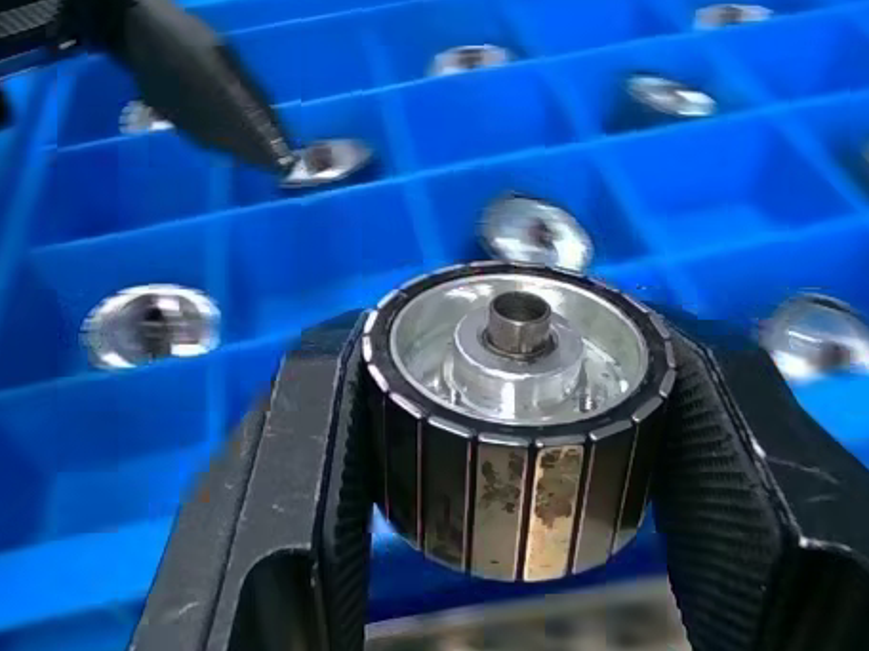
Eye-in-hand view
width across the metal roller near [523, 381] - 3 cm
